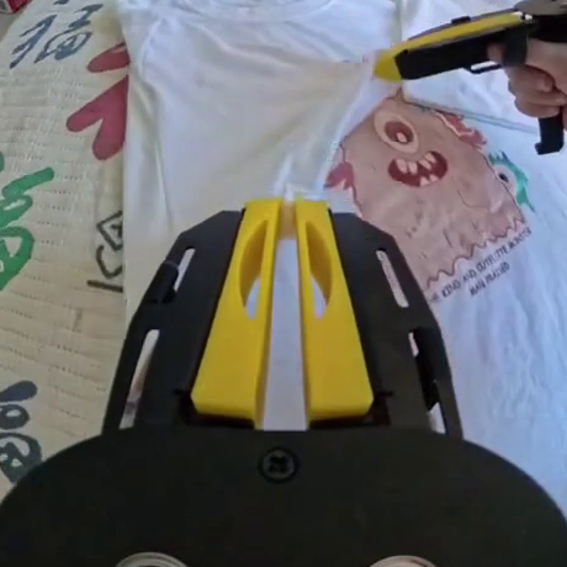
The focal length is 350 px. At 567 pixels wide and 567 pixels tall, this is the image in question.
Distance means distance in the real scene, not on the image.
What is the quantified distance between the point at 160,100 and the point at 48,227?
138 millimetres

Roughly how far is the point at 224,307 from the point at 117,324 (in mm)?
159

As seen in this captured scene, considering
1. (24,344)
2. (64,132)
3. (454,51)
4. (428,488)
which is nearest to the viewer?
(428,488)

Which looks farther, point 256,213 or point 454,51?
point 454,51

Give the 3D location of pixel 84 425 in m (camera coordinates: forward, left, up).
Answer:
(0.199, 0.126, -0.099)

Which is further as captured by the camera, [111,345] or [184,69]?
[184,69]

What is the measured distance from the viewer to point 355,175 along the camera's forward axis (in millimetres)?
252

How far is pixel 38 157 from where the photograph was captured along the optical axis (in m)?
0.235

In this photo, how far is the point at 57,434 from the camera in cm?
19.6

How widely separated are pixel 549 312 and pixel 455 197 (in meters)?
0.128

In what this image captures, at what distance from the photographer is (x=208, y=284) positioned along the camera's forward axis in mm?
89

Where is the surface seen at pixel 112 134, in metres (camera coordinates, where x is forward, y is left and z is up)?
(0.245, 0.143, 0.115)

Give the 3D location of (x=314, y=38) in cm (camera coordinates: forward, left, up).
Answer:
(28.0, -3.2, 23.7)

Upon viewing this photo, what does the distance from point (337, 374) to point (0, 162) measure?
1.071ft

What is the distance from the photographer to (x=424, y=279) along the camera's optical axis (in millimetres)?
239

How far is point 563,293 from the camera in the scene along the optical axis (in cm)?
24.6

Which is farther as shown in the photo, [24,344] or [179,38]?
[179,38]

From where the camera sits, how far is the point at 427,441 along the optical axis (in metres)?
0.057

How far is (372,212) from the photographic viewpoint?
247mm

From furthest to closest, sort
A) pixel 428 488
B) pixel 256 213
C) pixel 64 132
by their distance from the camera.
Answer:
pixel 64 132 → pixel 256 213 → pixel 428 488

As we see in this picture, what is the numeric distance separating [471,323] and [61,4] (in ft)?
1.812

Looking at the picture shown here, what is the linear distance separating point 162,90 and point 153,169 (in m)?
0.080

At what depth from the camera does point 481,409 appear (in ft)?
0.729
